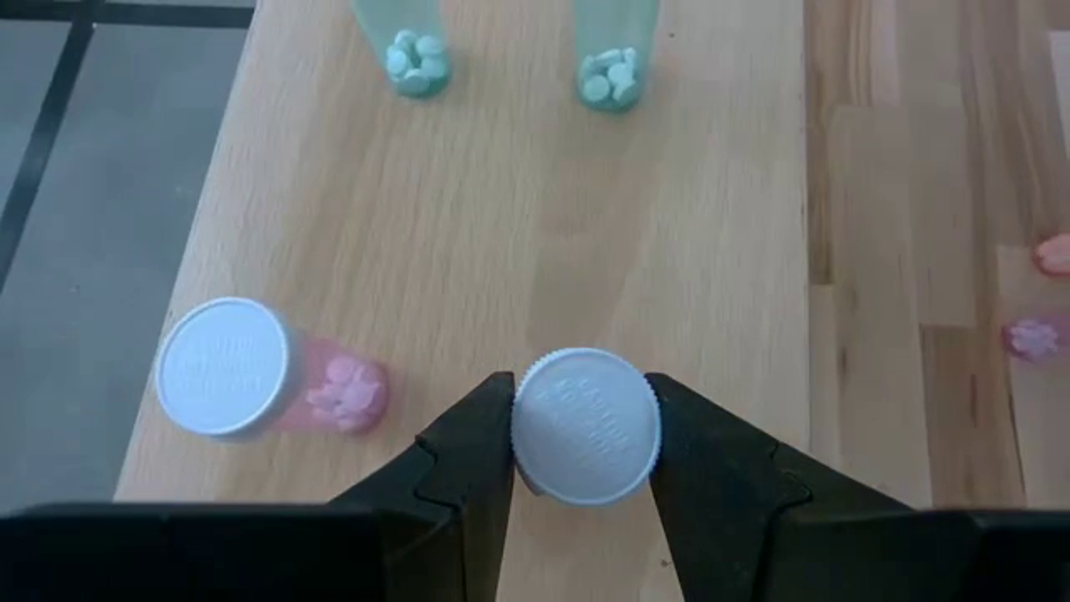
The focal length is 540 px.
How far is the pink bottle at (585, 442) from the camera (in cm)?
8.9
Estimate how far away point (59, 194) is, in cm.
136.4
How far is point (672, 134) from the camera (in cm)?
16.9
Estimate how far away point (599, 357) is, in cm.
9.4
